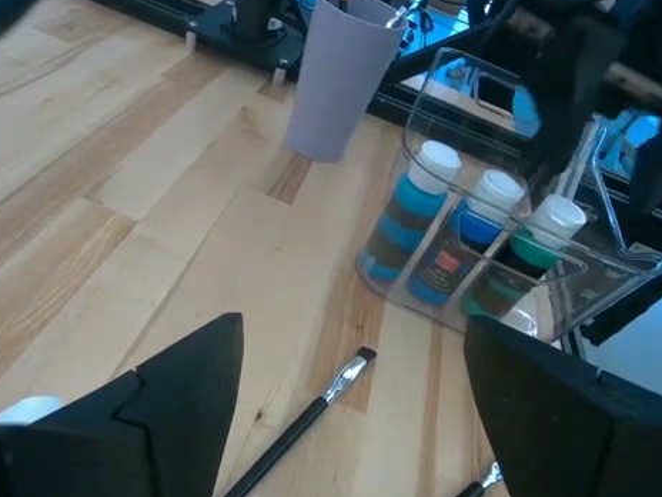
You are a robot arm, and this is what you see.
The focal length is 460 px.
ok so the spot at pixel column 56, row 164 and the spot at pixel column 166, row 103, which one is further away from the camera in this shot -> the spot at pixel column 166, row 103
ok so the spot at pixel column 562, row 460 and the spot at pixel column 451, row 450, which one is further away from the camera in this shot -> the spot at pixel column 451, row 450
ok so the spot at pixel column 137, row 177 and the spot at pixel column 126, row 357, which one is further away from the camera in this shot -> the spot at pixel column 137, row 177
